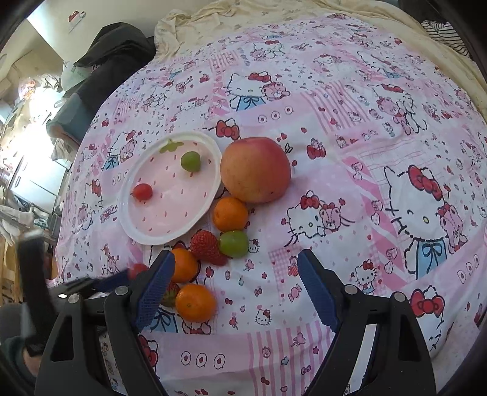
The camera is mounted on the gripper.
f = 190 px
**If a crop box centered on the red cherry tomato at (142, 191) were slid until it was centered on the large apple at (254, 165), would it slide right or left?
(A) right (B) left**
(A) right

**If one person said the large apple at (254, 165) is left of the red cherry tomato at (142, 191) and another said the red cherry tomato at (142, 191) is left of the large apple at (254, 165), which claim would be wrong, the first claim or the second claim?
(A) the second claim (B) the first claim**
(B) the first claim

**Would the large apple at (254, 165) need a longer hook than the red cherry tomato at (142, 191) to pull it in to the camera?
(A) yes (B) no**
(B) no

